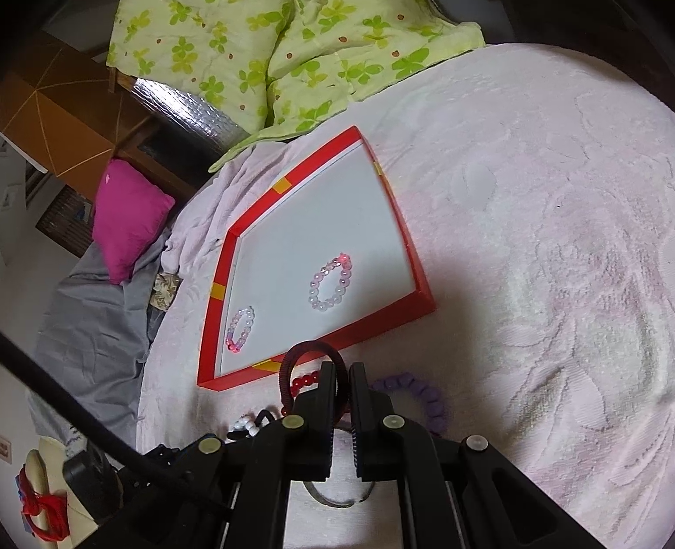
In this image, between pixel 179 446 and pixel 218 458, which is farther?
pixel 179 446

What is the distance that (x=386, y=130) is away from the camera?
325mm

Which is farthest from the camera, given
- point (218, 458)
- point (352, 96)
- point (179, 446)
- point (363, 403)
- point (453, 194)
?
point (352, 96)

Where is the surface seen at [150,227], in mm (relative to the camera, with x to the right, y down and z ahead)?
(-594, -164, 699)

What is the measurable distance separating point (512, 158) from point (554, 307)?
140 mm

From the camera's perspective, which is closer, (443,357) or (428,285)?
(443,357)

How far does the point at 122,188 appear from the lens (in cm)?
64.7

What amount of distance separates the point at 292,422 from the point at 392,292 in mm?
131

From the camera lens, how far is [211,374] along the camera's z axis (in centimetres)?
27.8

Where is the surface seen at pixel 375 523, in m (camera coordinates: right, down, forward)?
(0.023, 0.152, 0.111)

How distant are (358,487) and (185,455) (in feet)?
0.414

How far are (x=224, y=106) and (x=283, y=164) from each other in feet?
1.439

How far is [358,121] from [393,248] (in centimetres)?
31.6

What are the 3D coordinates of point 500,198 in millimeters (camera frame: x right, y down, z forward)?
(124, -61, 174)

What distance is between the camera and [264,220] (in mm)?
393

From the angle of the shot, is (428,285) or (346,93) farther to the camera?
(346,93)

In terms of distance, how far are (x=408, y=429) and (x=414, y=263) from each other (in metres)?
0.109

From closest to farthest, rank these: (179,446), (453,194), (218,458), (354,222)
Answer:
(218,458) → (453,194) → (354,222) → (179,446)

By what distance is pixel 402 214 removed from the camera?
225 mm

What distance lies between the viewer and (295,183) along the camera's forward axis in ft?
1.207

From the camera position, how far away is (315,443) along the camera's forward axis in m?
0.071

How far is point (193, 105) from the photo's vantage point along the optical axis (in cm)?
75.2

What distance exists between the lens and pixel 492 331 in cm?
13.6
